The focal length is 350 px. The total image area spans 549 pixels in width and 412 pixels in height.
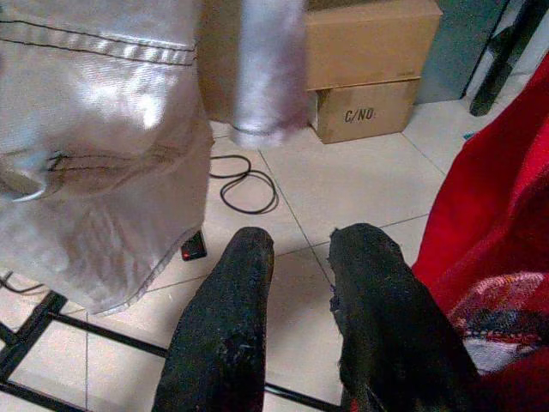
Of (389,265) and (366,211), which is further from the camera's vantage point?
(366,211)

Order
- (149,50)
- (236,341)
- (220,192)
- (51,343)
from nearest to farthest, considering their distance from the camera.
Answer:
1. (236,341)
2. (149,50)
3. (51,343)
4. (220,192)

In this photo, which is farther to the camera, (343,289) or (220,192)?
(220,192)

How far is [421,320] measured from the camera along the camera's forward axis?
0.061m

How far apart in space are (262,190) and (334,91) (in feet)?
1.223

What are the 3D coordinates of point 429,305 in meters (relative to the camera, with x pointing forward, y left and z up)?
(0.065, -0.029, -0.020)

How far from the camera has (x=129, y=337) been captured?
740 millimetres

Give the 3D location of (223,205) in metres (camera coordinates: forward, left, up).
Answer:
(1.007, 0.147, -0.013)

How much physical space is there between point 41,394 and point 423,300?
2.779 feet

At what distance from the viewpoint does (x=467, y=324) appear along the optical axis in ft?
0.322

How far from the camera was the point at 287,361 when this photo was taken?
731 millimetres

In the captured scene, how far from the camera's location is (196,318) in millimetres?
66

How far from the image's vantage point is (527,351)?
0.090m

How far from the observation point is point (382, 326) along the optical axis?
0.062 metres

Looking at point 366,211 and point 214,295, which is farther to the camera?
point 366,211

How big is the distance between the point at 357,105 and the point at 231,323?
1134mm

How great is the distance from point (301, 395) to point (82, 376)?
17.47 inches

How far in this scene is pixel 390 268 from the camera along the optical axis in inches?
2.90

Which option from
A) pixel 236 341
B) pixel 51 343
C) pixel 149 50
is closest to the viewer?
pixel 236 341

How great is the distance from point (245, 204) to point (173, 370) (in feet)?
3.129

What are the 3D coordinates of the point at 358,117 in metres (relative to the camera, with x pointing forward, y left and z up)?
(1.154, -0.285, 0.281)

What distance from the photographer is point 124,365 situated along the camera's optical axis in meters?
0.714
